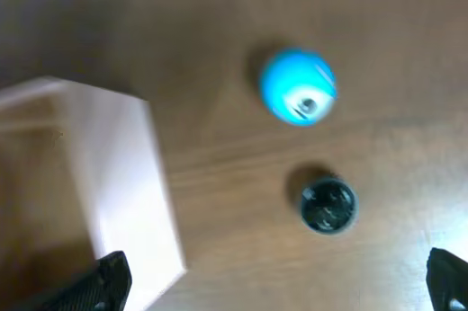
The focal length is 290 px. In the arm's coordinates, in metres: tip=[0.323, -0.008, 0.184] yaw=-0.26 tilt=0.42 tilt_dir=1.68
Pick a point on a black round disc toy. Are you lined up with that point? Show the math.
Black round disc toy: pixel (329, 201)
Spot straight below the gripper: (301, 193)
Gap right in the picture ≈ 0.026 m
Gap up in the picture ≈ -0.007 m
Picture right, in the arm's axes = (cos(yaw), sin(yaw)) = (cos(-0.26), sin(-0.26)) = (0.966, -0.257)
Picture up, in the arm's axes = (-sin(yaw), cos(yaw)) = (0.257, 0.966)
Move = gap right × picture right + gap up × picture up = 0.026 × (0.966, -0.257) + (-0.007) × (0.257, 0.966) = (0.023, -0.013) m
Target = tip + move = (0.323, -0.008) + (0.023, -0.013) = (0.346, -0.021) m
Length of the move = √(0.023² + (-0.013)²) = 0.026 m
Lined up (within 0.02 m)? 0.026 ≥ 0.02, so no
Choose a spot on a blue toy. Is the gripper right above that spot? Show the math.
Blue toy: pixel (297, 77)
Spot straight below the gripper: (301, 193)
Gap right in the picture ≈ -0.001 m
Gap up in the picture ≈ 0.094 m
Picture right, in the arm's axes = (cos(yaw), sin(yaw)) = (cos(-0.26), sin(-0.26)) = (0.966, -0.257)
Picture up, in the arm's axes = (-sin(yaw), cos(yaw)) = (0.257, 0.966)
Move = gap right × picture right + gap up × picture up = -0.001 × (0.966, -0.257) + 0.094 × (0.257, 0.966) = (0.023, 0.091) m
Target = tip + move = (0.323, -0.008) + (0.023, 0.091) = (0.346, 0.083) m
Length of the move = √(0.023² + 0.091²) = 0.094 m
Lined up (within 0.02 m)? 0.094 ≥ 0.02, so no
